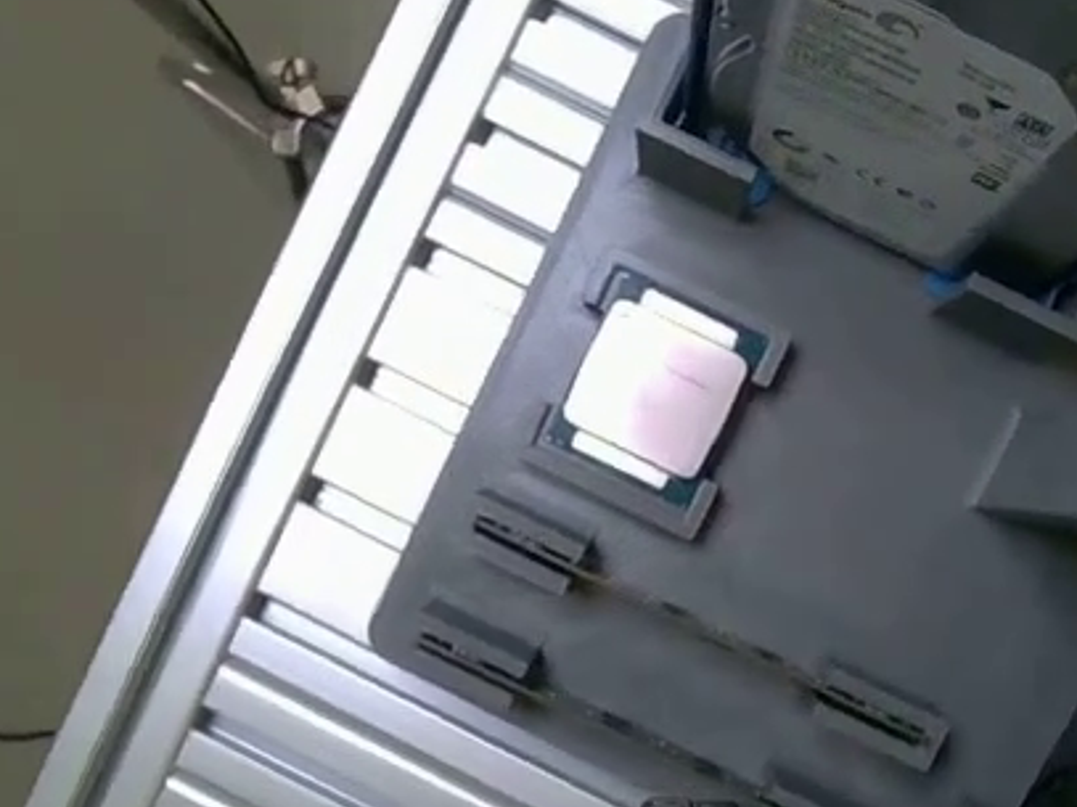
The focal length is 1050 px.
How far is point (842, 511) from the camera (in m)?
0.302
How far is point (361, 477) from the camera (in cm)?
31.7
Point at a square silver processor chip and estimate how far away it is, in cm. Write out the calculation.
Position in the image: (654, 390)
Edge pixels: (585, 356), (724, 422)
Apparent size = sqrt((724 - 585)**2 + (422 - 356)**2) = 154 px
Physical size ~ 4.2 cm
Distance = focal length * physical size / apparent size = 1050 * 4.2 / 154 = 28.6 cm
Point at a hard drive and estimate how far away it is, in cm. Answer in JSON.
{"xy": [1001, 85], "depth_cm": 18.7}
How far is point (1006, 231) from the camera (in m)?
0.246
